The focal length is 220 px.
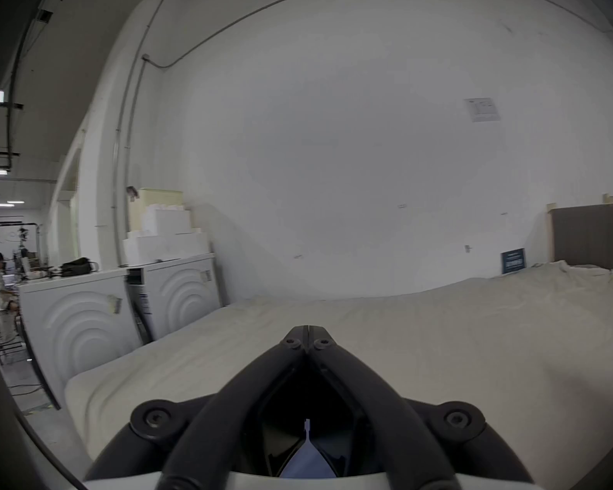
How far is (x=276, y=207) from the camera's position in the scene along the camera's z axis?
136.2 cm

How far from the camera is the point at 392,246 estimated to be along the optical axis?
1.14 meters

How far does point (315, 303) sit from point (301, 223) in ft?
1.56

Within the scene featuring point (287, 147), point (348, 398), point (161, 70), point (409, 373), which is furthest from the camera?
point (161, 70)

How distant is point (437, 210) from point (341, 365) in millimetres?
1211

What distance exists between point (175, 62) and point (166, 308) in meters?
2.72

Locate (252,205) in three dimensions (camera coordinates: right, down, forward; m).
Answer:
(-0.359, -0.260, 1.422)

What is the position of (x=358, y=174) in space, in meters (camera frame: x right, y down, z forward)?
(0.296, -0.398, 1.170)

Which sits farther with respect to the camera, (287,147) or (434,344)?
(287,147)

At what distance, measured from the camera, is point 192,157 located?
158.8cm

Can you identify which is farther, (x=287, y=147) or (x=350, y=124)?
(x=287, y=147)

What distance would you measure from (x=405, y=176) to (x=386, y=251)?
42.9 centimetres

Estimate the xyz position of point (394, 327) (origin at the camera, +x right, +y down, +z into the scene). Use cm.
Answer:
(31.2, 29.9, 71.3)

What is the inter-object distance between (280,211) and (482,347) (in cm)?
123.1

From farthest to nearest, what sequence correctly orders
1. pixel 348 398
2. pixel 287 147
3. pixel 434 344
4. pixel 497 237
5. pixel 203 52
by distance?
pixel 203 52 → pixel 287 147 → pixel 497 237 → pixel 434 344 → pixel 348 398

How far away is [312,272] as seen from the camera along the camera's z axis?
1315mm

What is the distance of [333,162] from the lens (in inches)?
47.73

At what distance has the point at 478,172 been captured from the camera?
0.93 metres

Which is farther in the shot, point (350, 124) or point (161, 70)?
point (161, 70)

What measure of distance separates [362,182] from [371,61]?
85.5 centimetres

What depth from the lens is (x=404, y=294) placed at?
3.396 feet

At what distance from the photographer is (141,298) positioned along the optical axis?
906 millimetres

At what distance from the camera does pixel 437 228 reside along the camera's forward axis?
104.8cm
